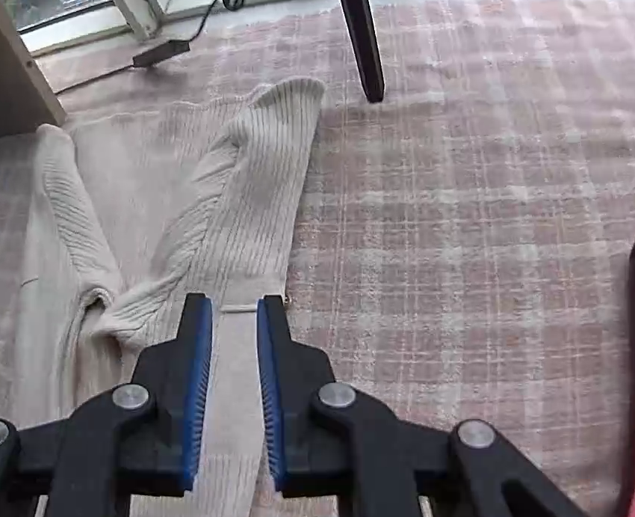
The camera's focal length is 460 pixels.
Prompt: Can you see whether the surface at x=76, y=203 or the surface at x=7, y=234 is farther from the camera?
Response: the surface at x=7, y=234

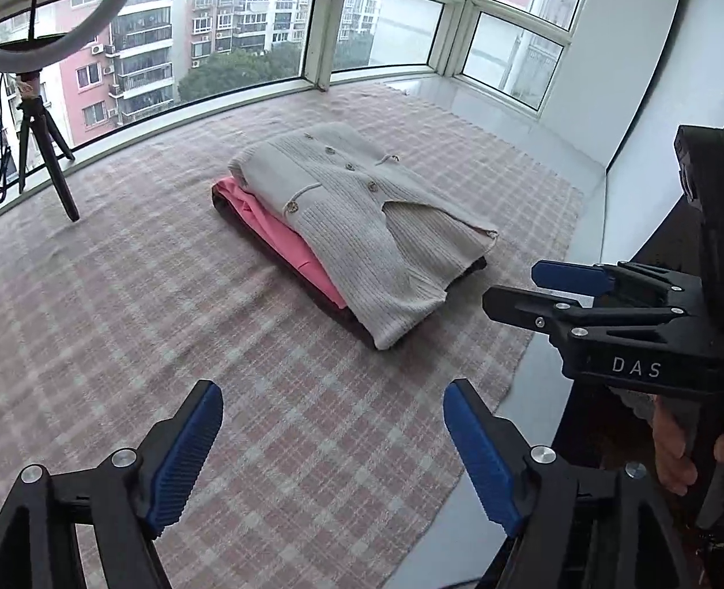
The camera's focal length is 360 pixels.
Prompt: Can you see whether the surface at x=250, y=274 or the surface at x=451, y=68 is farther from the camera?
Response: the surface at x=451, y=68

